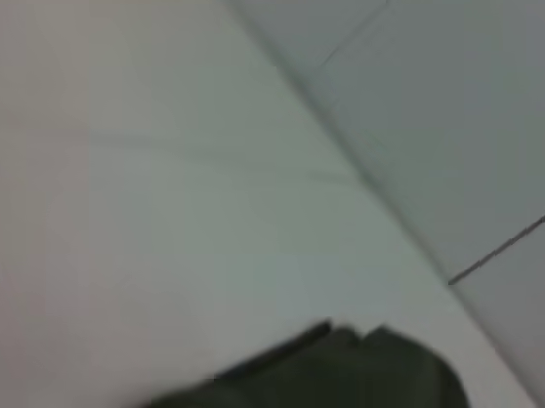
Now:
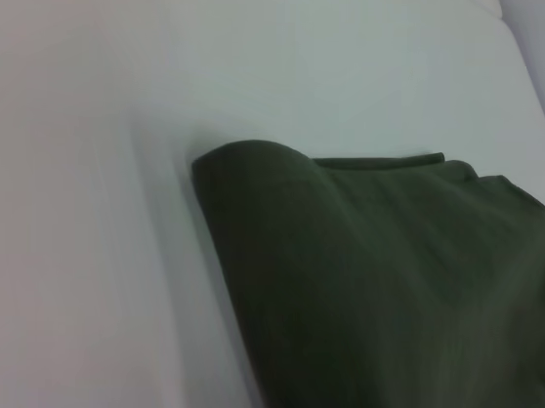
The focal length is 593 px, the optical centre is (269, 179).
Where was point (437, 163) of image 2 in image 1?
[326, 334]
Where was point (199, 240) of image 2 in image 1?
out of view
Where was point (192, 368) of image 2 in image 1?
out of view
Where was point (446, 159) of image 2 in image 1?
[337, 328]
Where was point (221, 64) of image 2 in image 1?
[118, 318]
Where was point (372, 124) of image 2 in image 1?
[262, 321]
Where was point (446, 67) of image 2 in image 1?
[320, 244]
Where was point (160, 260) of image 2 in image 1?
out of view
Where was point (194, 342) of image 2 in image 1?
out of view
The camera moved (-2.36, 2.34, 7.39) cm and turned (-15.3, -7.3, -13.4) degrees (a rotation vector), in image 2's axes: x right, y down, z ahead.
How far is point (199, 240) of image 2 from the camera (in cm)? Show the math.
In image 1: out of view, so can't triangulate
Depth ~ 22.7 cm
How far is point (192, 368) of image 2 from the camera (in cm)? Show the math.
In image 1: out of view, so can't triangulate
Depth ~ 20.5 cm
